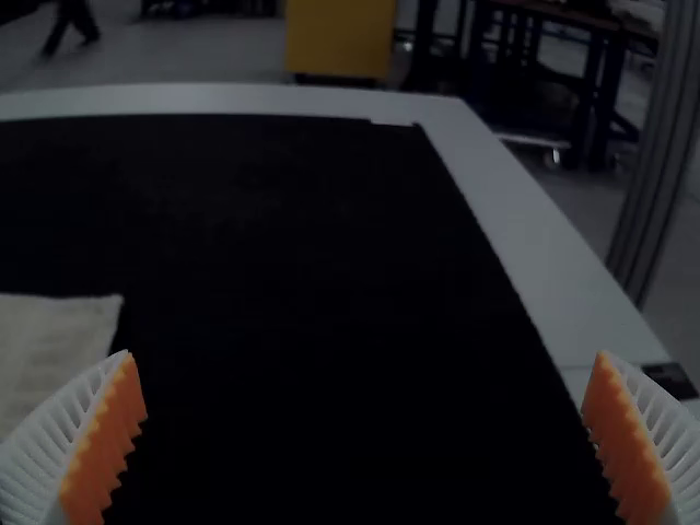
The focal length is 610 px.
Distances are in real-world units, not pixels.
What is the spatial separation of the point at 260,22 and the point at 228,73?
2244 mm

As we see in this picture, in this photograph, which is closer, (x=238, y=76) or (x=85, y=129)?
(x=85, y=129)

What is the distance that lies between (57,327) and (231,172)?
331 millimetres

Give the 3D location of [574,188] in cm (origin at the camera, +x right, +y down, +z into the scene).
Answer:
(96.0, -38.6, 250.1)

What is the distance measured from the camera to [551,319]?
1.613 ft

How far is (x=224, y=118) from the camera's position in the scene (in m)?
0.831

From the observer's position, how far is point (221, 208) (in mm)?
592

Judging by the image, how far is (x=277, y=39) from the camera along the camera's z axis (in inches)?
184.69

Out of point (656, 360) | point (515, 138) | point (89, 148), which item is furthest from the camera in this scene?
point (515, 138)

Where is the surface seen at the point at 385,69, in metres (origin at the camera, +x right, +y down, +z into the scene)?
(0.158, -1.196, 3.322)

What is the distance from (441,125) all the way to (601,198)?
5.844 ft

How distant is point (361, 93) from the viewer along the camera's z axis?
1065mm

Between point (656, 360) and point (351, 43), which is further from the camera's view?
point (351, 43)

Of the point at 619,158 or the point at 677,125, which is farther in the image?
the point at 619,158

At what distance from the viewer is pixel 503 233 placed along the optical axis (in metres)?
0.624

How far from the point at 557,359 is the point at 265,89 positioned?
0.784 metres

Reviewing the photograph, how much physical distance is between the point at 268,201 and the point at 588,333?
1.125 feet

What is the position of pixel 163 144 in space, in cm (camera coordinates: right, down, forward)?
(-25.4, -17.1, 73.5)

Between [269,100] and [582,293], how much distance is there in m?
0.649

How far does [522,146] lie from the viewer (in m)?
2.862

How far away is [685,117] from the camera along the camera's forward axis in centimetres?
85.7

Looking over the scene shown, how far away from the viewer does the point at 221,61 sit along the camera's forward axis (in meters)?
3.872

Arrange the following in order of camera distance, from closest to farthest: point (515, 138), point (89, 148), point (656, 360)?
point (656, 360) → point (89, 148) → point (515, 138)
